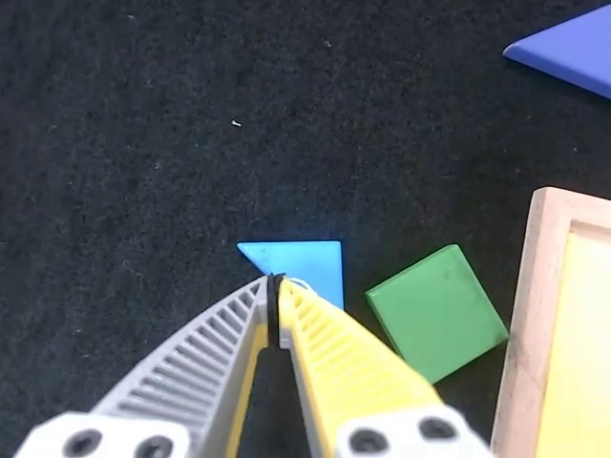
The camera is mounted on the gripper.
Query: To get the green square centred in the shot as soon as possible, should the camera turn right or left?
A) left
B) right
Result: B
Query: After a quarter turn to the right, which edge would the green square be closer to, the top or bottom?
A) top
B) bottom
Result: B
